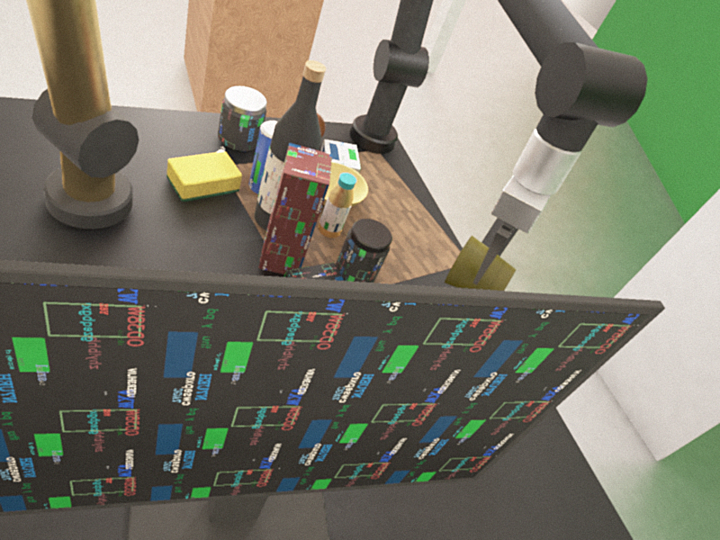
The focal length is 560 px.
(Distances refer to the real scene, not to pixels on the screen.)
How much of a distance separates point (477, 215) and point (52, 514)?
99.83 inches

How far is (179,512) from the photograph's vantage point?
620 millimetres

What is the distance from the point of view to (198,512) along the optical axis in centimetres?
62.6

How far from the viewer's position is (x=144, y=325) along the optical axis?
32.6 cm

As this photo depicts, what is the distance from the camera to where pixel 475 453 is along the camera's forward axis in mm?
582

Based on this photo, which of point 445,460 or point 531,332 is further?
point 445,460

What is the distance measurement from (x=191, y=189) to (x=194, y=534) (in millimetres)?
555

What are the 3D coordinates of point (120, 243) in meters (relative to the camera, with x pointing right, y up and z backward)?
(-0.370, 0.041, -0.860)

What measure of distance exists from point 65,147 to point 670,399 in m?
2.140

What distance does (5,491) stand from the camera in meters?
0.453

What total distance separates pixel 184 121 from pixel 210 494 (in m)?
0.802

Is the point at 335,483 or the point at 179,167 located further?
the point at 179,167

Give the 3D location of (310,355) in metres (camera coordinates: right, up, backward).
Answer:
(-0.034, -0.059, -0.383)

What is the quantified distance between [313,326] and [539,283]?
8.089ft

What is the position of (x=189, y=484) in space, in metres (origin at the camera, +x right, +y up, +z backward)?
(-0.156, -0.196, -0.509)

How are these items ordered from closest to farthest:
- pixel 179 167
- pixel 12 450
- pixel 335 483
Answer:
1. pixel 12 450
2. pixel 335 483
3. pixel 179 167

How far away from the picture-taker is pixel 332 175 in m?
1.112

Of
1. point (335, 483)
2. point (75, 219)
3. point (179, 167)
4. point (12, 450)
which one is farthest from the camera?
point (179, 167)

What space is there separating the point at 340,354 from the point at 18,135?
2.784ft

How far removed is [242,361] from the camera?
0.373 meters

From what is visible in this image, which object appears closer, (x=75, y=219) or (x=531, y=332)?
(x=531, y=332)

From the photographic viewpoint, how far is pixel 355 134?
123.4 cm

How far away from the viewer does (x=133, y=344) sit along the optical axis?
0.337 metres
